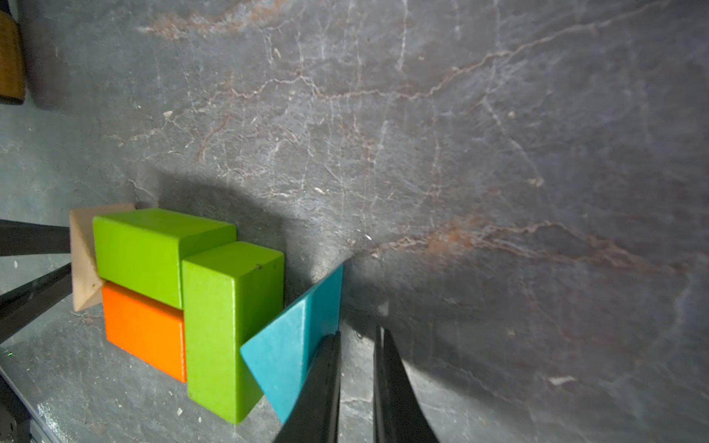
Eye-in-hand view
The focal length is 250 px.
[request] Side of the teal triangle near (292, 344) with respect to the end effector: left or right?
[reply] left
